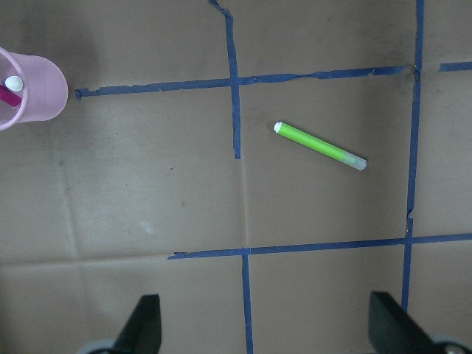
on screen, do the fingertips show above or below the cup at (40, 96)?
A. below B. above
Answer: A
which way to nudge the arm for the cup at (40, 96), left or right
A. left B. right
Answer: A
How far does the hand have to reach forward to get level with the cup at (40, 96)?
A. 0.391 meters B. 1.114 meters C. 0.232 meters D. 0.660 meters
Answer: C
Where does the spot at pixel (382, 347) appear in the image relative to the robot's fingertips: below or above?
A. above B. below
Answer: B
